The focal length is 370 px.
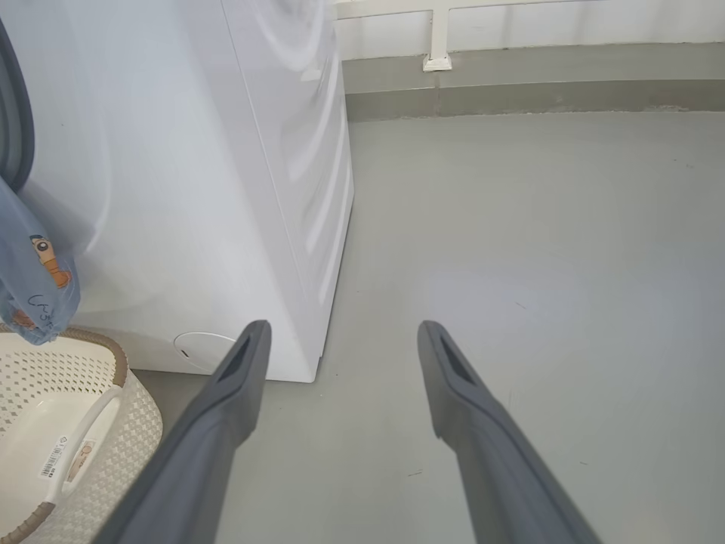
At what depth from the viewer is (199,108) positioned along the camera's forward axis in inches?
7.92

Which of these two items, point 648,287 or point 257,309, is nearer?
point 257,309

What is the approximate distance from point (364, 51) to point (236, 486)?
989 millimetres

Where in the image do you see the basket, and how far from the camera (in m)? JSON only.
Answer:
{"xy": [136, 409], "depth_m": 0.368}

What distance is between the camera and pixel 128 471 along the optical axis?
0.348m

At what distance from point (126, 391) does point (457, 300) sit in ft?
1.389

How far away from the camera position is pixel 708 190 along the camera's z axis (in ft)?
2.089

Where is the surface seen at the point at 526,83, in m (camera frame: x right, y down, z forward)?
(0.363, -0.416, 0.829)

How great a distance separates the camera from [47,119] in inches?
9.18

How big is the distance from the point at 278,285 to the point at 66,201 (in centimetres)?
19.0

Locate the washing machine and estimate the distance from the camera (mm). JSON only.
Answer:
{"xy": [189, 190], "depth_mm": 243}

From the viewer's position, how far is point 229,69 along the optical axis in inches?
8.53

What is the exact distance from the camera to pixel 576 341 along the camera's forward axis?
46.9 cm

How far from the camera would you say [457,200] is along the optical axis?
0.685 m

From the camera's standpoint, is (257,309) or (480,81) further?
(480,81)

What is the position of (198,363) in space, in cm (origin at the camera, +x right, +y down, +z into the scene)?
(-20.3, 11.4, 43.9)

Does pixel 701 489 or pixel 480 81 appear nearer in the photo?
pixel 701 489

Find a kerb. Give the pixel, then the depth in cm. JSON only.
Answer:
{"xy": [529, 84], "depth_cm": 82.8}

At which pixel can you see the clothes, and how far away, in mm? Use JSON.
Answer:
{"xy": [1, 227], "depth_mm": 272}

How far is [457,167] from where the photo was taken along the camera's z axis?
752 millimetres

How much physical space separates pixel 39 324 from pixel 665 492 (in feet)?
1.967
